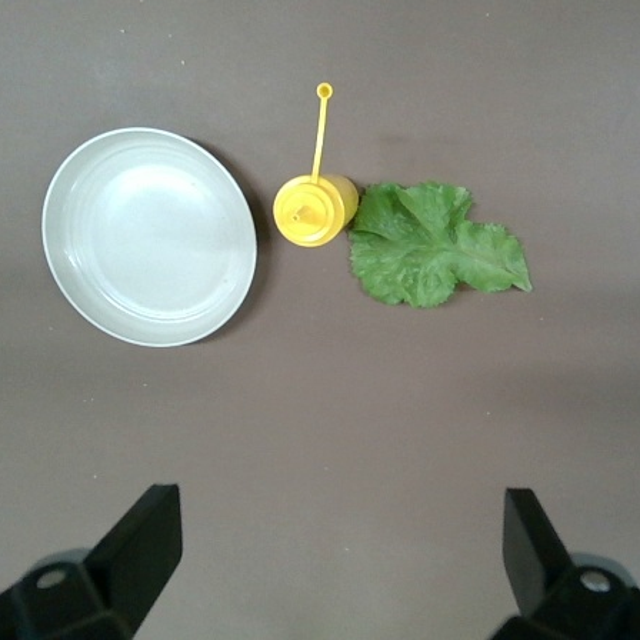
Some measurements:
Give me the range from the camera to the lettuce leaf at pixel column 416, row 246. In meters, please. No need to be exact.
0.50 m

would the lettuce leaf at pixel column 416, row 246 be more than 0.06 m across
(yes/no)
yes

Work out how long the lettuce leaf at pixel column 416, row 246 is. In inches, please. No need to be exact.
6 in

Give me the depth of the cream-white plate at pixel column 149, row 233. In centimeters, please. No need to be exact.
51 cm

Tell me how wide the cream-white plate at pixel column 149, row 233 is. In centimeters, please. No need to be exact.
20 cm

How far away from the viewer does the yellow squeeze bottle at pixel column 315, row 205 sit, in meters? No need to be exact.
0.36 m

